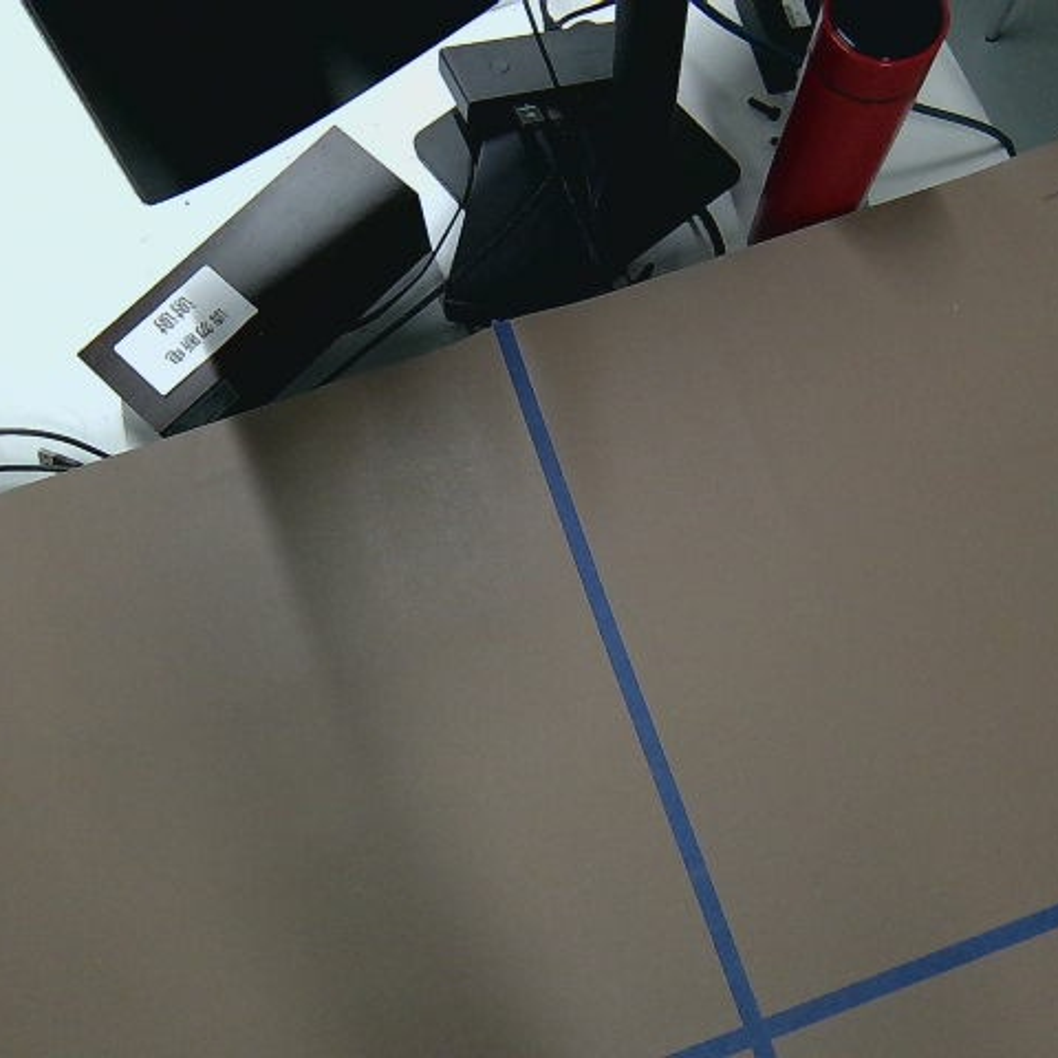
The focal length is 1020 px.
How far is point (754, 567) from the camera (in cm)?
55.9
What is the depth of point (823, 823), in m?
0.523
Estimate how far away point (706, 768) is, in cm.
53.1
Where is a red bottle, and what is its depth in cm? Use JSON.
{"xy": [840, 109], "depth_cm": 54.1}
